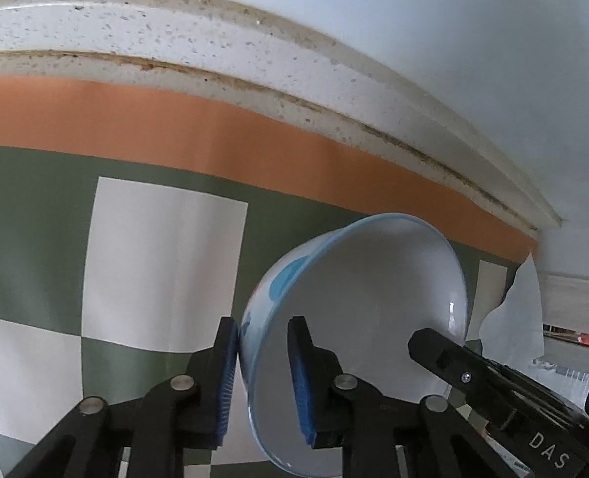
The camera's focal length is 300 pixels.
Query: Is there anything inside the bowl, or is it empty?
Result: The bowl looks empty.
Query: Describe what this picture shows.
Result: A gripper with dark jaws is at a tilted white bowl with a blue rim, above a green and white checkered surface with an orange border.
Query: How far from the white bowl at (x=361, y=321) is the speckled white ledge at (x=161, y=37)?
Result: 0.171 meters
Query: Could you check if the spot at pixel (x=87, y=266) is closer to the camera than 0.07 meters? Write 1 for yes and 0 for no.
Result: 0
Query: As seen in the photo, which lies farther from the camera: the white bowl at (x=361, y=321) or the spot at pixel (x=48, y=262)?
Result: the white bowl at (x=361, y=321)
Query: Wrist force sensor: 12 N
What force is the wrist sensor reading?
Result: 12 N
